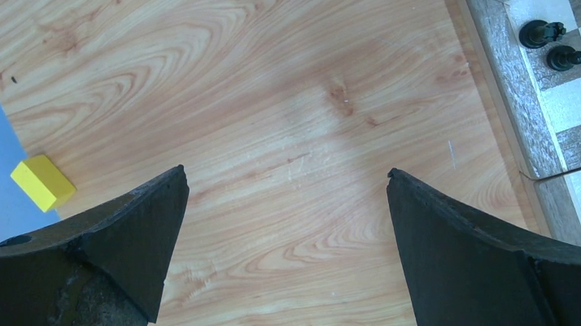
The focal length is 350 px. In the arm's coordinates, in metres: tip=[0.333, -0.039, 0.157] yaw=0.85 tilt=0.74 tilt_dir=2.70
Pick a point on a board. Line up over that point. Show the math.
Board: pixel (563, 108)
Going straight down, the gripper lands at: (329, 125)
Error right in the image ~ 0.155 m
Error up in the image ~ 0.023 m
Image right, in the arm's axes = (cos(yaw), sin(yaw)) = (cos(0.85), sin(0.85)) = (0.660, 0.751)
Image up, in the arm's axes = (-sin(yaw), cos(yaw)) = (-0.751, 0.660)
Move = error right * image right + error up * image up = 0.155 * (0.660, 0.751) + 0.023 * (-0.751, 0.660) = (0.085, 0.132) m
New position = tip + move = (0.333, -0.039) + (0.085, 0.132) = (0.418, 0.093) m
Distance to move = sqrt(0.085**2 + 0.132**2) = 0.157 m
Lined up to begin with (within 0.02 m)? 0.157 >= 0.02, so no
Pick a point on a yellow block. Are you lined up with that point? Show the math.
Yellow block: pixel (38, 177)
Going straight down, the gripper lands at: (329, 125)
Error right in the image ~ -0.273 m
Error up in the image ~ -0.062 m
Image right, in the arm's axes = (cos(yaw), sin(yaw)) = (cos(0.85), sin(0.85)) = (0.660, 0.751)
Image up, in the arm's axes = (-sin(yaw), cos(yaw)) = (-0.751, 0.660)
Move = error right * image right + error up * image up = -0.273 * (0.660, 0.751) + (-0.062) * (-0.751, 0.660) = (-0.134, -0.246) m
New position = tip + move = (0.333, -0.039) + (-0.134, -0.246) = (0.199, -0.285) m
Distance to move = sqrt((-0.134)**2 + (-0.246)**2) = 0.280 m
Lined up (within 0.02 m)? 0.280 >= 0.02, so no
